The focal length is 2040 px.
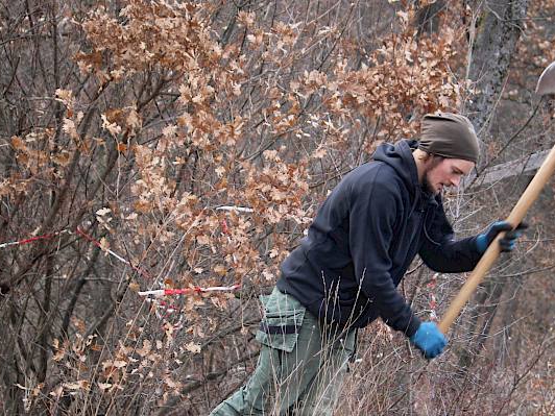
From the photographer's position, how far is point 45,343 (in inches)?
502

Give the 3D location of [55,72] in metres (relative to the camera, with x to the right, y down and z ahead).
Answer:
(-1.34, -0.82, 12.39)

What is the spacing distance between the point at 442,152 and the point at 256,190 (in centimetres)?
289

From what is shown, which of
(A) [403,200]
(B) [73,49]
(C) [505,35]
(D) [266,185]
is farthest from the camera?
(C) [505,35]

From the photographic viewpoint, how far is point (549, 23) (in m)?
29.5

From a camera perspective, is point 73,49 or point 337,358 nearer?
point 337,358

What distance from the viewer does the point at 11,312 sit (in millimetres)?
12329

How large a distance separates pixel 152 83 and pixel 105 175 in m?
0.66

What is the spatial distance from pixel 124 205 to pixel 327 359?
4.29 metres

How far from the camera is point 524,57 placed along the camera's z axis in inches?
1109

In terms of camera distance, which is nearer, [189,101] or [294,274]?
[294,274]

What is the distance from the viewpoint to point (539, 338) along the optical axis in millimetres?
21004

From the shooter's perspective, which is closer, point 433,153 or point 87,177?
point 433,153

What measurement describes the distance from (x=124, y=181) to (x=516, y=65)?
16.8 metres

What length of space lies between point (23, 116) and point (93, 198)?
736 mm

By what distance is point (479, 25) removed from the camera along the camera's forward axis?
17532 millimetres

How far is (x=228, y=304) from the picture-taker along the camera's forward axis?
1246 cm

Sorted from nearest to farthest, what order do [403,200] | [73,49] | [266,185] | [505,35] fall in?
[403,200], [266,185], [73,49], [505,35]

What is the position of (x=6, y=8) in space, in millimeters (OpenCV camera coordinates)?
(-1575, -1160, 11922)

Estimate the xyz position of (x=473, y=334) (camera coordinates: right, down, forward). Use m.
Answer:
(1.24, 0.80, 12.94)

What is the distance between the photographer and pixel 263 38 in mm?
11774

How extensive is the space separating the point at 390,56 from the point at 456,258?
150 inches

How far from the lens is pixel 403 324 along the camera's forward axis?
25.8 ft
